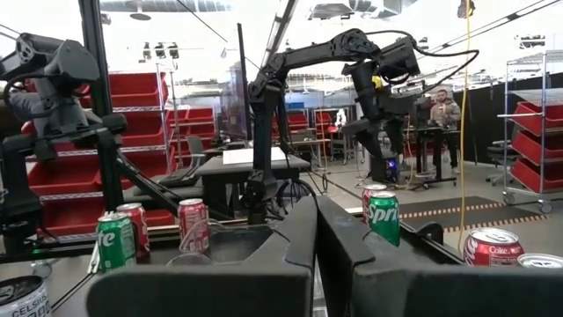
the silver can near (x=530, y=260) left-right relation to gripper ... Right
Vertical direction from the gripper's centerline to the red can near (x=493, y=249) in wrist view ... Down
the red can near (x=493, y=249) lateral position vs fingertips ... Right by 26 centimetres
Camera frame vertical offset sign from the gripper axis for the silver can near (x=530, y=260) ... Down
